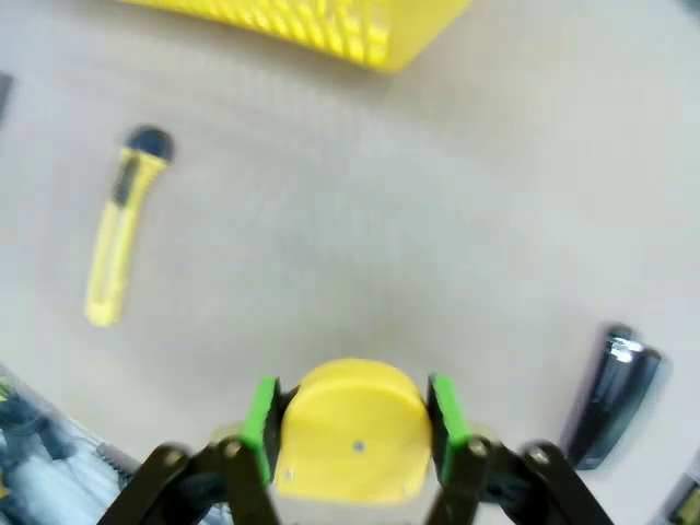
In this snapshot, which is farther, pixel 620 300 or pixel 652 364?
pixel 620 300

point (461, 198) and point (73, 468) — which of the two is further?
point (73, 468)

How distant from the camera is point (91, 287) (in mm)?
253

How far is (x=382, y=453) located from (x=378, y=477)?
0.011 m

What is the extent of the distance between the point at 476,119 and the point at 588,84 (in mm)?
97

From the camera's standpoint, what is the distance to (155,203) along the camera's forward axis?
243 mm

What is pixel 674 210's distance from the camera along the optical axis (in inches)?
9.32

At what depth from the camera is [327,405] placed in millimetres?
118

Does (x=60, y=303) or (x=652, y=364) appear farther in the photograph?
(x=60, y=303)

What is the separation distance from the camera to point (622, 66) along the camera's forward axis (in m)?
0.219

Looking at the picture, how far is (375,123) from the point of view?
232mm

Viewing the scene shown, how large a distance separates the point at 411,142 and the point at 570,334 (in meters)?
0.175

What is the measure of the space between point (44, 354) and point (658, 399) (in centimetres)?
54.2

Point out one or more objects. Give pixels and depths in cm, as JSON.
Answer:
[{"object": "utility knife", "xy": [118, 242], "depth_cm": 24.0}, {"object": "black stapler", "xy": [611, 410], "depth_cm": 22.5}, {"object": "tape measure", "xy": [350, 430], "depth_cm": 12.0}]

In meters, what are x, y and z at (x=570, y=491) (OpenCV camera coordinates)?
(0.054, 0.054, 0.076)

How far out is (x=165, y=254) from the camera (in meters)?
0.249

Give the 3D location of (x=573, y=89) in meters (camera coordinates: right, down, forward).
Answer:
(0.155, -0.128, 0.224)

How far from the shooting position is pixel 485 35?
0.220 m
